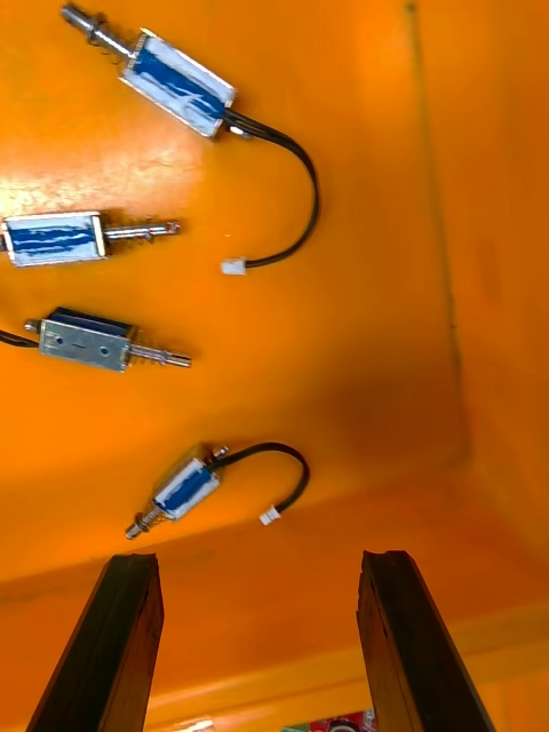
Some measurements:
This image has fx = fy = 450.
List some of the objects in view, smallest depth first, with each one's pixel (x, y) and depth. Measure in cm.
1. small metal solenoid: [183, 87], 12.7 cm
2. small metal solenoid: [55, 238], 14.1 cm
3. small metal solenoid: [66, 333], 15.3 cm
4. small metal solenoid: [196, 478], 18.2 cm

